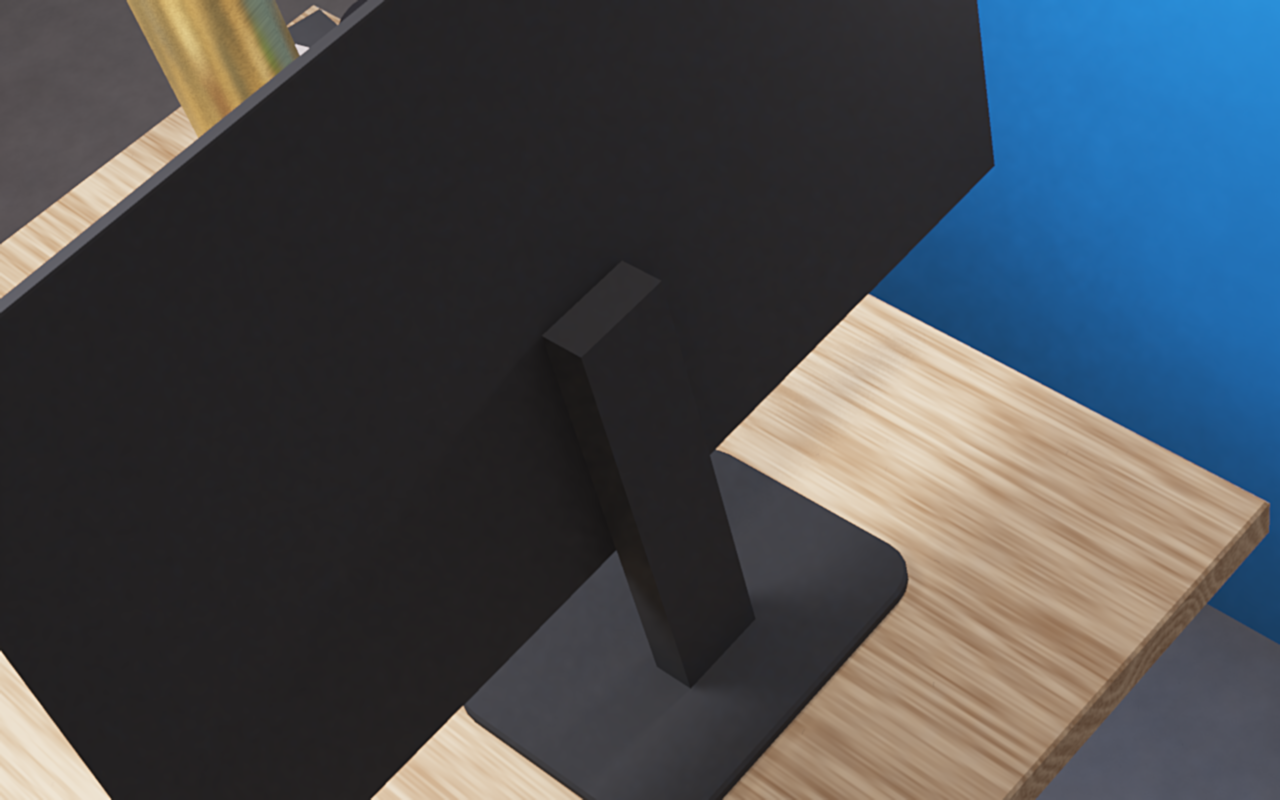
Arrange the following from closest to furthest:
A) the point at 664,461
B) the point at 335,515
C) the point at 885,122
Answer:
the point at 335,515 < the point at 664,461 < the point at 885,122

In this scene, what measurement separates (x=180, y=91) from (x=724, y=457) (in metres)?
0.40

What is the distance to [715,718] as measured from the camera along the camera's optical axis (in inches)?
45.03

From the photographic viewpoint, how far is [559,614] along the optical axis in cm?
121.0

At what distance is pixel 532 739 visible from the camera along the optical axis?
3.801 ft

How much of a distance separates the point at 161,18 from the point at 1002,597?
58.4 centimetres

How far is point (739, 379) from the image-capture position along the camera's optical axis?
3.664ft

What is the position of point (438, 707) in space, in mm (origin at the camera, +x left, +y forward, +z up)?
(97, 1038, -148)

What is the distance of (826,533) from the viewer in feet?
3.97

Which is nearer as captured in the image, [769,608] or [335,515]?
[335,515]

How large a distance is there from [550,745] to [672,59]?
39.3 centimetres

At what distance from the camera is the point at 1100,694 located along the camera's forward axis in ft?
3.67

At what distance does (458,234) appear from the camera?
0.91 m

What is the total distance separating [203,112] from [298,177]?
1.672 feet

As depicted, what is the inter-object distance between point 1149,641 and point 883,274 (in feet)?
0.80

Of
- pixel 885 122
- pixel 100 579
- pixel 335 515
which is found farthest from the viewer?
pixel 885 122

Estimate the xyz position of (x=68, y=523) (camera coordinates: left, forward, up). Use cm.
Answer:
(21.5, 80.9, -4.6)

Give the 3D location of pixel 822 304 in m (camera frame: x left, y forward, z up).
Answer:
(-0.097, 1.147, 0.051)

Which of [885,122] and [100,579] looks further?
[885,122]

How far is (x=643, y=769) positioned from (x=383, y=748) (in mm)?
170

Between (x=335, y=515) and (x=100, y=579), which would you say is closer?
(x=100, y=579)

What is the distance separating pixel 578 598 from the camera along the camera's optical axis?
1214 millimetres

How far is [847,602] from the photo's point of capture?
1176 millimetres
